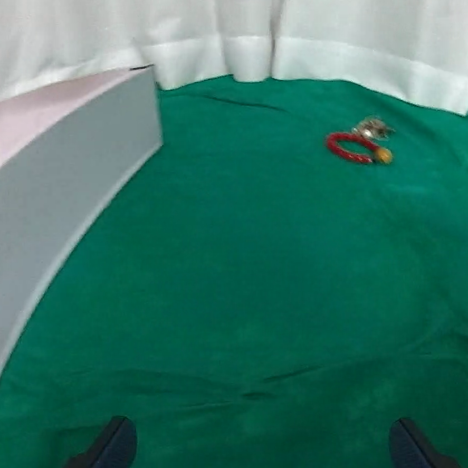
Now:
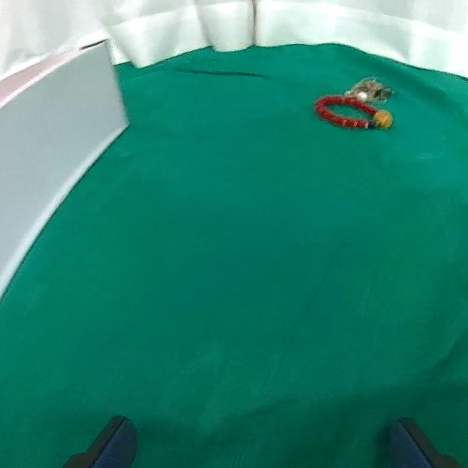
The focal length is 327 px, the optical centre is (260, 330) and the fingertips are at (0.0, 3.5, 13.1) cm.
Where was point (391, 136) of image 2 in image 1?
[390, 171]
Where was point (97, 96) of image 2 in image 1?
[141, 117]
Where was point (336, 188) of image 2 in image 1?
[343, 213]
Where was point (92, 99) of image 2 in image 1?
[135, 119]
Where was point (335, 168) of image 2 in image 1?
[343, 197]
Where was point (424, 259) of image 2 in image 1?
[413, 272]
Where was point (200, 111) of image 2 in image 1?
[227, 139]
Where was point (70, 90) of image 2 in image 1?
[121, 109]
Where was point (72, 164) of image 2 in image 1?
[112, 178]
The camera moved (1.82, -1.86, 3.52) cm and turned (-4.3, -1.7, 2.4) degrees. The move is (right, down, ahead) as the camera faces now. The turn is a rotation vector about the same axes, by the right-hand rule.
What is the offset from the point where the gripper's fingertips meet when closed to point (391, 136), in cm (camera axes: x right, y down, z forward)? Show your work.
In image 1: (390, 171)
Lens distortion: too large to triangulate
Depth by eye ≈ 20.5 cm
Right of the camera ≈ 10.1 cm
Down from the camera ≈ -15.0 cm
From the fingertips = (right, down, depth) − fingertips = (10.1, -15.0, 20.5) − (0.0, 3.5, 13.1) = (10.1, -18.5, 7.4) cm
Between the fingers? no
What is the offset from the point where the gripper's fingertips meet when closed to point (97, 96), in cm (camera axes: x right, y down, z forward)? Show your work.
In image 1: (141, 117)
Lens distortion: too large to triangulate
Depth by eye ≈ 19.1 cm
Right of the camera ≈ -13.3 cm
Down from the camera ≈ -19.2 cm
From the fingertips = (right, down, depth) − fingertips = (-13.3, -19.2, 19.1) − (0.0, 3.5, 13.1) = (-13.3, -22.7, 6.0) cm
Between the fingers? no
